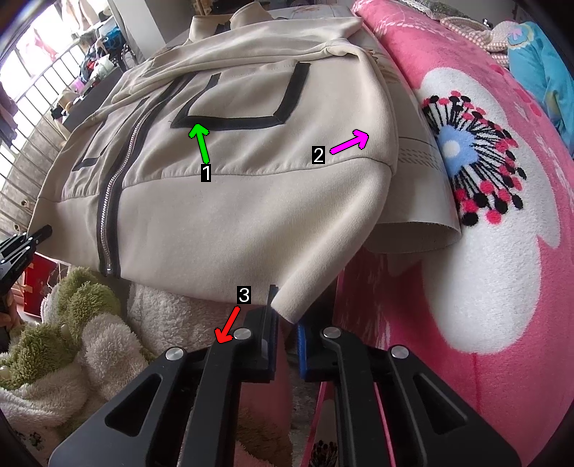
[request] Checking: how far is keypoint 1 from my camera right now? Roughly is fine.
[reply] 17 cm or so.
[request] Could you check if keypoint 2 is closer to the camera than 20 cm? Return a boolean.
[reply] True
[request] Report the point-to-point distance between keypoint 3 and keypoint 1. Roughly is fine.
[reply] Best guess: 18 cm.
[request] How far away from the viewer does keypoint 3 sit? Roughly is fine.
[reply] 7 cm, roughly.
